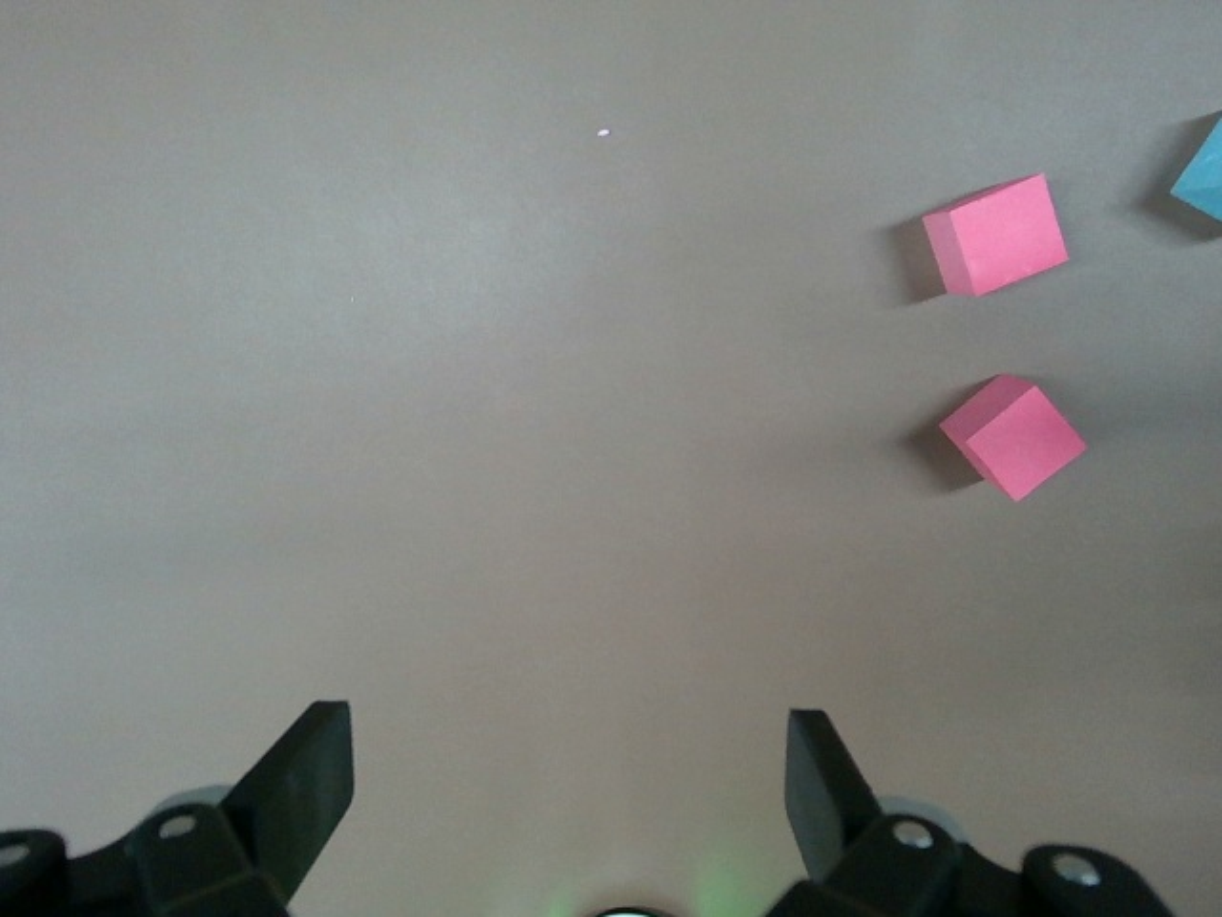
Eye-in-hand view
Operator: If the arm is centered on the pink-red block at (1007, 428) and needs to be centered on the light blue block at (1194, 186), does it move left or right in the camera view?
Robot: Right
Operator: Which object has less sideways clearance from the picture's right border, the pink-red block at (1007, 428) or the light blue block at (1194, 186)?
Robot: The light blue block
